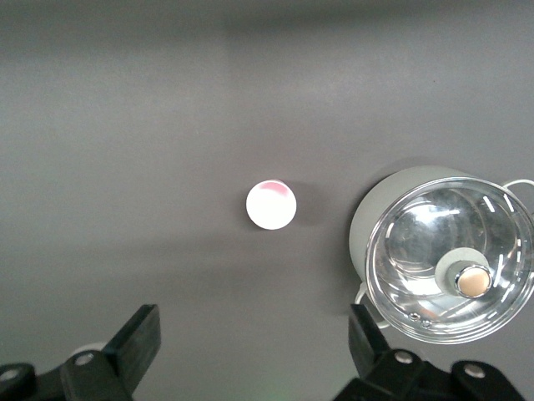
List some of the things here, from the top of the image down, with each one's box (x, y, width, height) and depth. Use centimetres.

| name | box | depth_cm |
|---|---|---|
| glass pot lid | [365, 177, 169, 166] | 41.6 |
| small white round object | [246, 180, 50, 50] | 50.5 |

